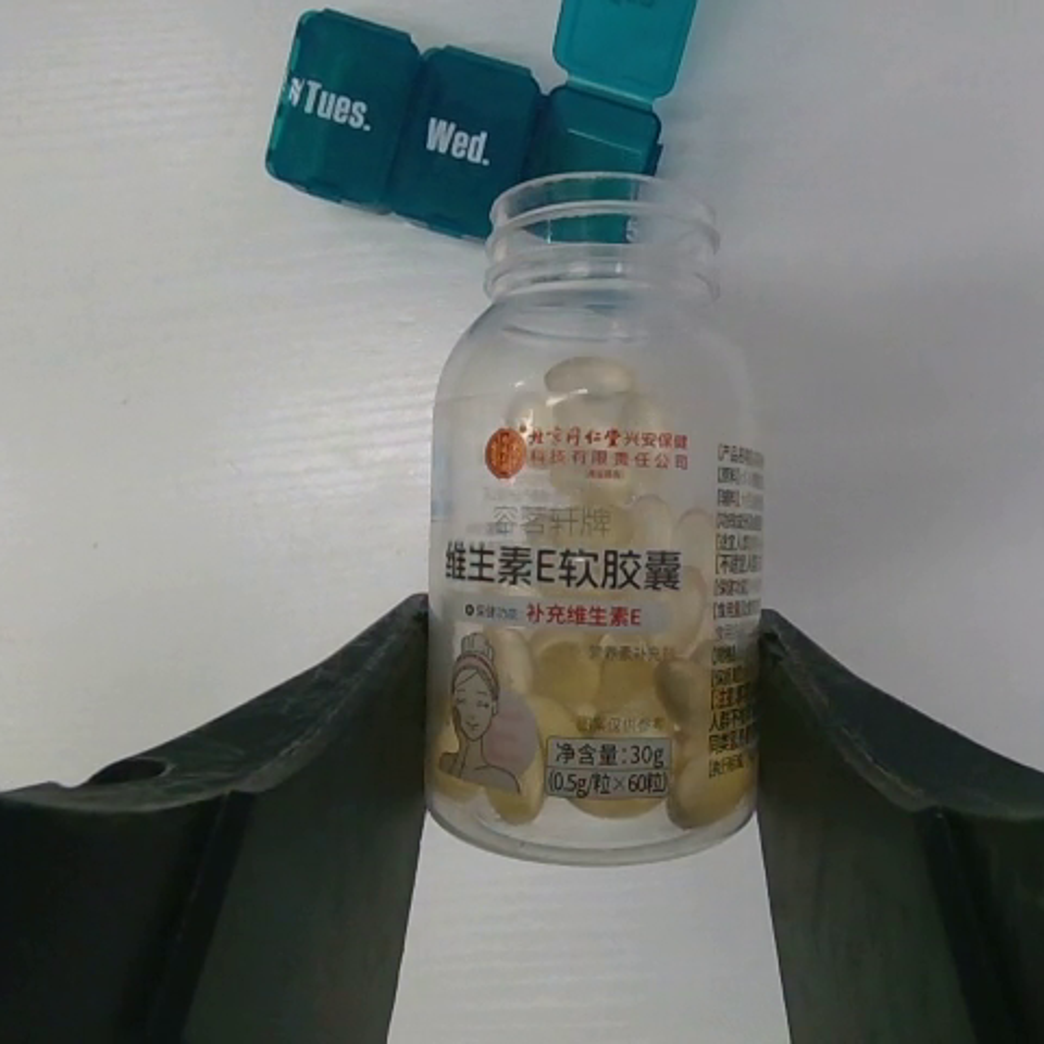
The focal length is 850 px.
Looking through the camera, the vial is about eleven centimetres away.
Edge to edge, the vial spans five centimetres.
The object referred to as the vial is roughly nine centimetres long.
